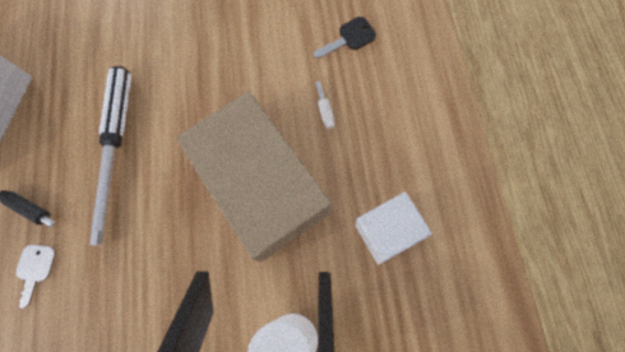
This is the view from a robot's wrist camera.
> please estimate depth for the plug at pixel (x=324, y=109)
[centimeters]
28.9 cm, roughly.
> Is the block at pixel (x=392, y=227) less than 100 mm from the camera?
no
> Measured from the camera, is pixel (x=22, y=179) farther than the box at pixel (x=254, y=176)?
yes
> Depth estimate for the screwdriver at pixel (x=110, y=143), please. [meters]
It's 0.289 m away.
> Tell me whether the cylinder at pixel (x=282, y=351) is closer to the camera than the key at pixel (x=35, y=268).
yes
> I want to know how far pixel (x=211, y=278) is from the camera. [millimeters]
It's roughly 268 mm from the lens.
